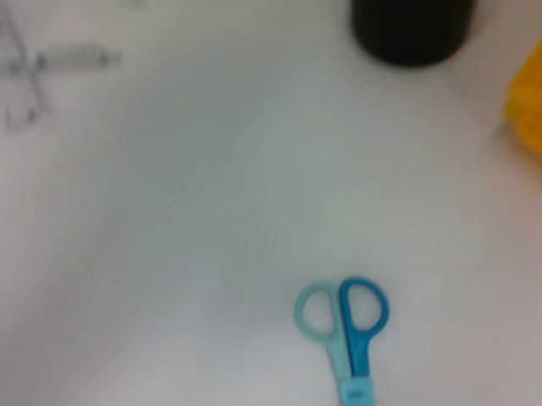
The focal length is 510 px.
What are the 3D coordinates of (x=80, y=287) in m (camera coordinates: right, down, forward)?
(-0.122, 0.052, 0.322)

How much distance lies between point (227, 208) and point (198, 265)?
41 mm

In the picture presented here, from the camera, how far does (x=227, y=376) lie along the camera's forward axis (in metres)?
0.29

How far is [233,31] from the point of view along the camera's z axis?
1.257ft

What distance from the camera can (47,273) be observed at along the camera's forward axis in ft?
1.07

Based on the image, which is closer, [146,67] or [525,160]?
[525,160]

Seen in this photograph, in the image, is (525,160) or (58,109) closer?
(525,160)

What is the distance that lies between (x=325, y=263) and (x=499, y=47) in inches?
7.51

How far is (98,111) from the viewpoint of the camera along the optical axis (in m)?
0.37

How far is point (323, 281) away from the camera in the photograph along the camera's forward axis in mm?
305

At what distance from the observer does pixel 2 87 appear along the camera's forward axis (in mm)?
389

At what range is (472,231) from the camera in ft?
1.00

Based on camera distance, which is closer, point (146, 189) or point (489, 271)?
point (489, 271)

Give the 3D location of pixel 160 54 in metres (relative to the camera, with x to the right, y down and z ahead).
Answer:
(-0.086, -0.112, 0.384)

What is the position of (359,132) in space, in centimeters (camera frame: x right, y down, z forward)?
(5.5, -4.8, 33.9)

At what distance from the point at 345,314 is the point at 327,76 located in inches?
6.52

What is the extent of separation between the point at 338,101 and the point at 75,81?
0.19 meters

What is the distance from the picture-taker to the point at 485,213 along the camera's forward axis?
309mm

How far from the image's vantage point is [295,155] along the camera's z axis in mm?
338

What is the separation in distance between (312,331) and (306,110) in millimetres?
148
